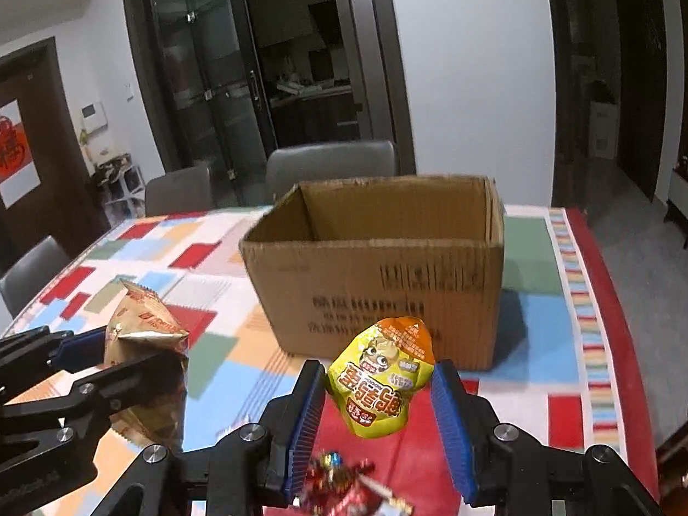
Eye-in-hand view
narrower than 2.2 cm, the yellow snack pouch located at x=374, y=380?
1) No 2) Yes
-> 1
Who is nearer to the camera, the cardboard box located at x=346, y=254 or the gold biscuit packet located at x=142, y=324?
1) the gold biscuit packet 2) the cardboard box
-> 1
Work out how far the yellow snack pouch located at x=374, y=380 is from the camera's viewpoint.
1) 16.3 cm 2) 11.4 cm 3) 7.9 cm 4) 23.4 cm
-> 2
